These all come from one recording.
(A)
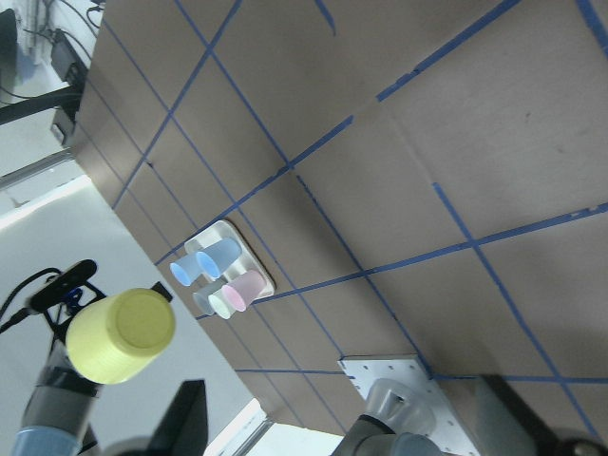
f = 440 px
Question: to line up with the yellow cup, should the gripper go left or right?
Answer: left

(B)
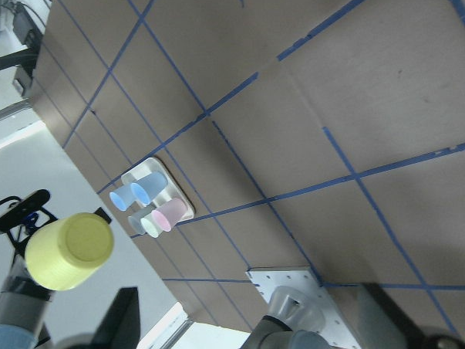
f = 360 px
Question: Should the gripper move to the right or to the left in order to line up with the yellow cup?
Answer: left

